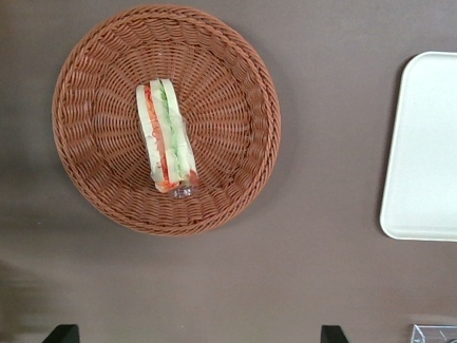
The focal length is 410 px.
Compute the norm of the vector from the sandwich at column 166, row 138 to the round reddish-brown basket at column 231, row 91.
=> 12.1 cm.
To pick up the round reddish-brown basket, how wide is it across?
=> 29.2 cm.
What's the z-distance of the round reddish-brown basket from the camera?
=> 54.7 cm.
